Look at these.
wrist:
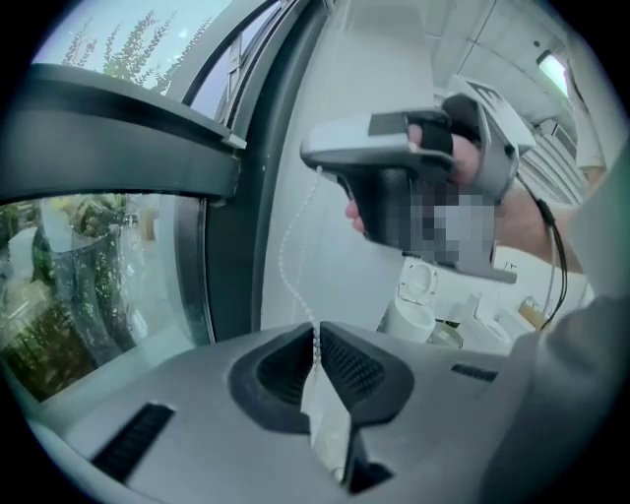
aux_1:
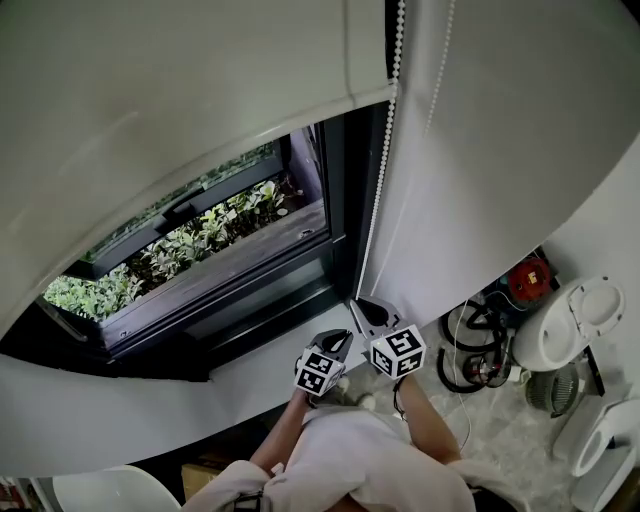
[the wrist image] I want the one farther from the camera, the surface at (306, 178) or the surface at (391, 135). Between the surface at (306, 178) and the surface at (391, 135), the one lying at greater depth is the surface at (306, 178).
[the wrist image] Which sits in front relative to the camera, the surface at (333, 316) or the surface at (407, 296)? From the camera's viewpoint, the closer of the surface at (333, 316) and the surface at (407, 296) is the surface at (333, 316).
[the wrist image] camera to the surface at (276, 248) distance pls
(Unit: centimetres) The estimated depth of the surface at (276, 248) from the camera is 25.8 cm.
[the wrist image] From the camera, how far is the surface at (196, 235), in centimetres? The surface at (196, 235) sits 26.4 cm from the camera.
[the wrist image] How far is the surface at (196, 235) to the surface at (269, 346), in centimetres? The surface at (269, 346) lies at a distance from the surface at (196, 235) of about 32.0 cm.
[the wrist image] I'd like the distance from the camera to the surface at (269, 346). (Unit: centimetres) Along the camera's viewing axis, the surface at (269, 346) is 5.5 cm out.
